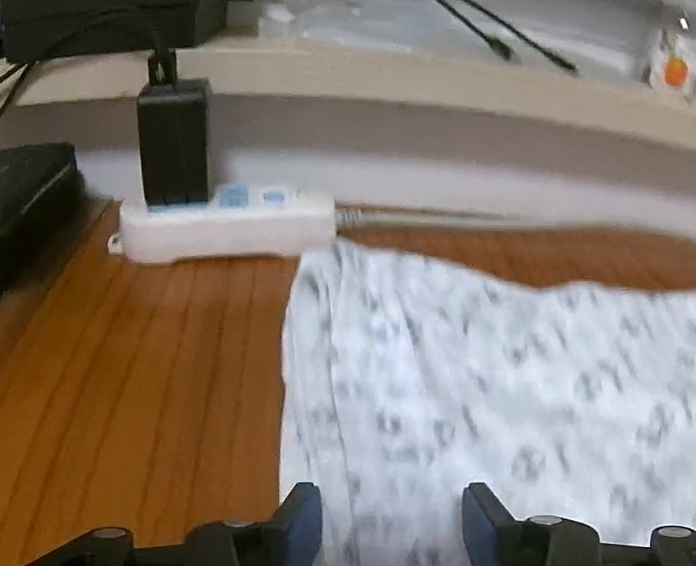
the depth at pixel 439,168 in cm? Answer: 40.4
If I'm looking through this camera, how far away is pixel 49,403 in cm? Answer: 22.1
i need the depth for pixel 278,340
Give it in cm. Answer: 27.1
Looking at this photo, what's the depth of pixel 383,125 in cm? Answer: 38.8
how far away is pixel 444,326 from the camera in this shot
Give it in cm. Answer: 26.2
